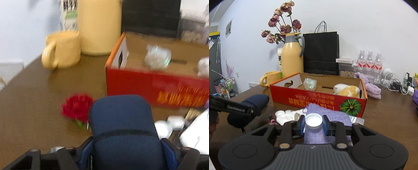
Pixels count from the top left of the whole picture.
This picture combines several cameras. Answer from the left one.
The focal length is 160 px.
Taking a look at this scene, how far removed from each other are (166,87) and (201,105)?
0.265 feet

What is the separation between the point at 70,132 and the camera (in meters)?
0.241

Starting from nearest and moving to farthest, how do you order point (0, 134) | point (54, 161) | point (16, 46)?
point (54, 161)
point (0, 134)
point (16, 46)

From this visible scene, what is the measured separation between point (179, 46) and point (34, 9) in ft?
2.394

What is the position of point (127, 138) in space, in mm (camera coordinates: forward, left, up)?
(126, -18, -43)

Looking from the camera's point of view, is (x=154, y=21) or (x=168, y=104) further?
(x=154, y=21)

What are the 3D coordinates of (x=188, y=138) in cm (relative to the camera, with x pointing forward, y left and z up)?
(18.1, -10.7, -6.8)

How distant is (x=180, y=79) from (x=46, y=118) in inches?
9.19

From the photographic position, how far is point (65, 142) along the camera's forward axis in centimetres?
22.4

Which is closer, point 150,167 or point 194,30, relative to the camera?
point 150,167

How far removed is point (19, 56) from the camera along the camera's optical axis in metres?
0.909

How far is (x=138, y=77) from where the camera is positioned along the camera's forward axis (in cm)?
25.4

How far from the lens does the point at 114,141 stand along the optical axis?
12.5cm

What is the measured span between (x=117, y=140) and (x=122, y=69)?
0.478 ft

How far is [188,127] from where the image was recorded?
200 mm

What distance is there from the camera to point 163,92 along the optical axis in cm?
25.7

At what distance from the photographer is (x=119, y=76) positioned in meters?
0.262
